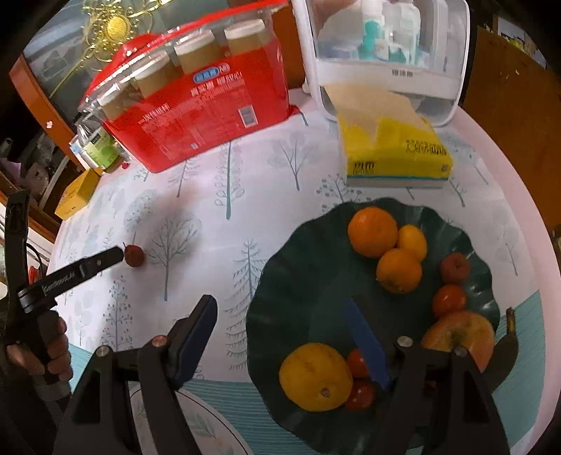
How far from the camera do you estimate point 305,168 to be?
0.266 meters

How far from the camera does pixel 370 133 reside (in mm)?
190

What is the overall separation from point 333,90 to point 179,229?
0.851 ft

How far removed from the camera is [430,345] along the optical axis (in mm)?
113

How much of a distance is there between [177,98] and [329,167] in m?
0.231

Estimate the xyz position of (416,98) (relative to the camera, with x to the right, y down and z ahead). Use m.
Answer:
(0.211, -0.223, 0.231)

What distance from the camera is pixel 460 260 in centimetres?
14.5

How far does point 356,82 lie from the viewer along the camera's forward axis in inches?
8.14

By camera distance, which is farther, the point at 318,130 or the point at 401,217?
the point at 318,130

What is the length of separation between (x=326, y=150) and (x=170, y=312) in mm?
289

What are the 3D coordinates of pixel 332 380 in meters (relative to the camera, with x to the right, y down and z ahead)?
(0.033, 0.092, 0.116)

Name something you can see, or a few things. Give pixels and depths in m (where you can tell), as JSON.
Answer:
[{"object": "red apple", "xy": [459, 334]}, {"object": "yellow tissue pack", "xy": [396, 154], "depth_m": 0.188}, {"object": "yellow citrus", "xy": [316, 377], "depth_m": 0.117}, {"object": "dark green plate", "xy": [281, 294], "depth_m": 0.183}, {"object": "white storage box", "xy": [389, 53]}]

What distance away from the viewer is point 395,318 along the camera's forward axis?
162mm

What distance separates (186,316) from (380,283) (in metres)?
0.199

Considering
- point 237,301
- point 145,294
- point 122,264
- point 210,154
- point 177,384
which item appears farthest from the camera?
point 210,154

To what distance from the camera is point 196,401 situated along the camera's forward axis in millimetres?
163

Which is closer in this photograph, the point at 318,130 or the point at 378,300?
the point at 378,300

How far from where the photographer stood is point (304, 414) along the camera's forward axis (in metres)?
0.131
